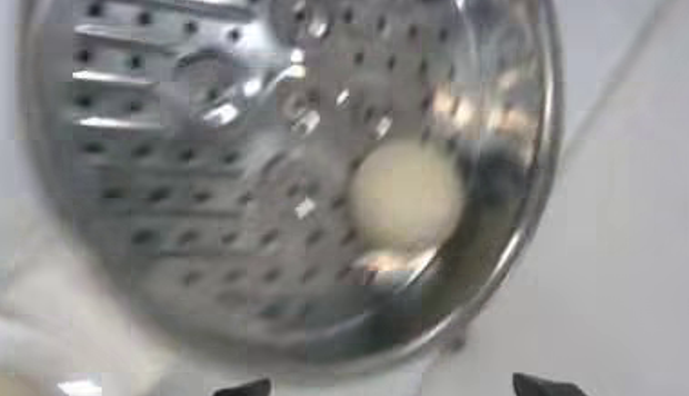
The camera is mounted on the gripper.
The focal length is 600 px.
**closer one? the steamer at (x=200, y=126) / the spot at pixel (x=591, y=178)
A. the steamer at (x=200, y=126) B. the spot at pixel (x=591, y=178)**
A.

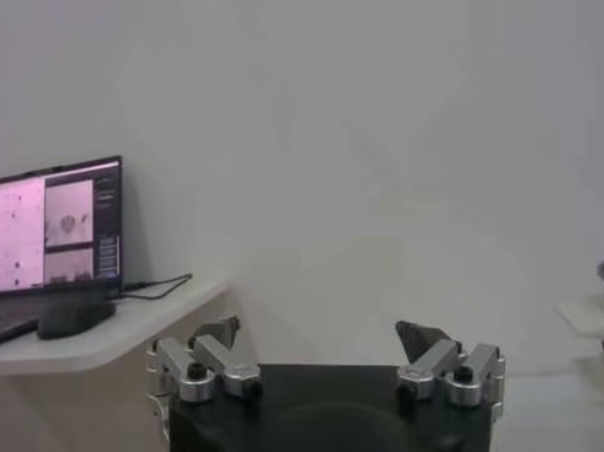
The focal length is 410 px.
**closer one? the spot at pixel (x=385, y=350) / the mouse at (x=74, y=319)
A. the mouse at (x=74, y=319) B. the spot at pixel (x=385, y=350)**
A.

